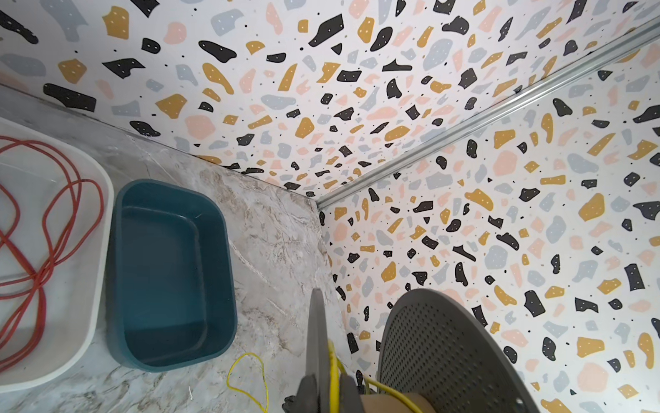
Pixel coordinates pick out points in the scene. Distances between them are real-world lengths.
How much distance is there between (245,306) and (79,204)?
301mm

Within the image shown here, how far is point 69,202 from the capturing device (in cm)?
35.4

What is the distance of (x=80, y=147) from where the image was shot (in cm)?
40.9

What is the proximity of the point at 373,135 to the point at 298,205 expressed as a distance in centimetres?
28.2

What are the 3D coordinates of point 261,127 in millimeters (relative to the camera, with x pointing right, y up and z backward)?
(-140, 145, -591)

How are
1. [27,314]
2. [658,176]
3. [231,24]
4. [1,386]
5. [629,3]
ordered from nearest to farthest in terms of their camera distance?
[1,386], [27,314], [231,24], [629,3], [658,176]

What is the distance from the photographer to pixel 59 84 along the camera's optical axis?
1.330ft

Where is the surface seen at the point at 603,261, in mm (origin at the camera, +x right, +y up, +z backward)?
(623, -119, -628)

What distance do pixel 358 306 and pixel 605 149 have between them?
2.357 ft

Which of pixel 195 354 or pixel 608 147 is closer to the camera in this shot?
pixel 195 354

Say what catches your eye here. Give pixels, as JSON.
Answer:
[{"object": "red cable", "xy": [2, 230]}]

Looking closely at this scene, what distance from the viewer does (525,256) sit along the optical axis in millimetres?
696

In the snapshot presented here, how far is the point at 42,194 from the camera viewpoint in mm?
343

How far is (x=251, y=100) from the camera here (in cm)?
52.3

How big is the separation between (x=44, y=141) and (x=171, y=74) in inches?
7.11

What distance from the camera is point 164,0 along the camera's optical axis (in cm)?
35.4

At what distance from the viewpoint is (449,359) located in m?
0.118

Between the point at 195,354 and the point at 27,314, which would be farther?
the point at 195,354
